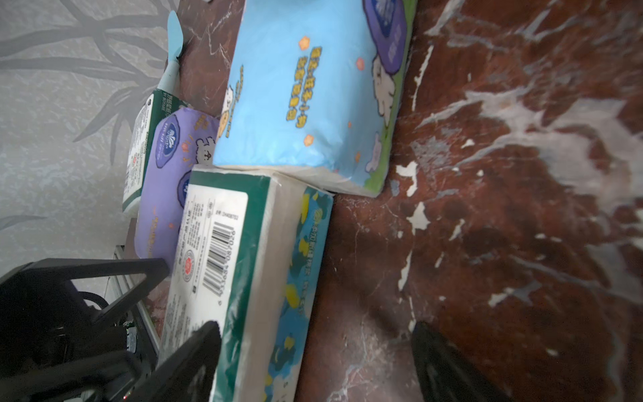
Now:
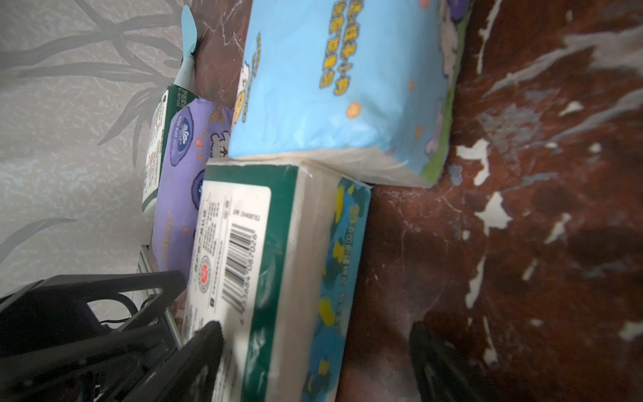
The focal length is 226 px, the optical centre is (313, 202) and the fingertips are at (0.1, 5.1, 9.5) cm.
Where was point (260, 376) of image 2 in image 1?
[234, 345]
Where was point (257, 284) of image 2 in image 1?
[234, 271]
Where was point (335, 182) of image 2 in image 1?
[301, 190]
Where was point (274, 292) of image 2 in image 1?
[248, 278]
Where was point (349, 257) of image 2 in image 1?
[312, 252]
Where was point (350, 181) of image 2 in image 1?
[314, 190]
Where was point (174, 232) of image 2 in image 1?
[160, 229]
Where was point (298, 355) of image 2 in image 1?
[267, 329]
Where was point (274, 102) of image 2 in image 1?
[253, 125]
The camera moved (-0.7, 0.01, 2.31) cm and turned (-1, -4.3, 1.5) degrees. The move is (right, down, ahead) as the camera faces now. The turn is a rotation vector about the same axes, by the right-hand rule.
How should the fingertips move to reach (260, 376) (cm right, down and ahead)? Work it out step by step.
In image 1: (234, 345)
Lens distortion: small
Corrected for the turn = (234, 345) rotated by (1, 4.3, -1.5) degrees = (257, 338)
Shift in y = 338 - 376 = -38 px
Pixels from centre = 338 - 202 = 136 px
Depth = (focal length · move down - pixels from centre · move ahead) / shift = (226 · 0.01 - 136 · 2.31) / (-38) = (2.26 - 314.16) / (-38) = -311.9 / (-38) = 8.2 cm
Right of the camera ≈ -1.9 cm
Down from the camera ≈ 5.9 cm
From the fingertips = (right, down, depth) - fingertips = (-1.9, 5.9, 8.2) - (0.1, 5.1, 9.5) = (-2.0, 0.8, -1.3) cm
If I closed now, would that point be between the fingertips? yes
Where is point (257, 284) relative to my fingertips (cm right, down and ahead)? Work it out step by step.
In image 1: (234, 271)
Lens distortion: small
Corrected for the turn = (234, 271) rotated by (1, 4.3, -1.5) degrees = (255, 267)
Shift in y = 267 - 284 = -17 px
Pixels from centre = 267 - 202 = 65 px
Depth = (focal length · move down - pixels from centre · move ahead) / shift = (226 · 0.01 - 65 · 2.31) / (-17) = (2.26 - 150.15) / (-17) = -147.89 / (-17) = 8.7 cm
Right of the camera ≈ -2.2 cm
Down from the camera ≈ 3.0 cm
From the fingertips = (right, down, depth) - fingertips = (-2.2, 3.0, 8.7) - (0.1, 5.1, 9.5) = (-2.3, -2.1, -0.8) cm
If I closed now, would that point be between the fingertips? no
